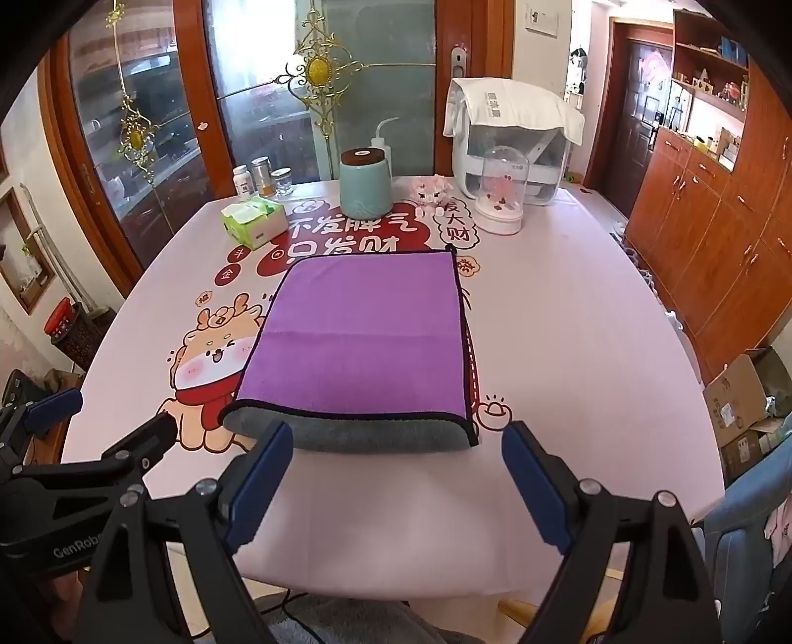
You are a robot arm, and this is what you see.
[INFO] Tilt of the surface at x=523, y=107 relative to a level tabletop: 52 degrees
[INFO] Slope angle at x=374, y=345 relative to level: 0 degrees
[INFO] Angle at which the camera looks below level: 49 degrees
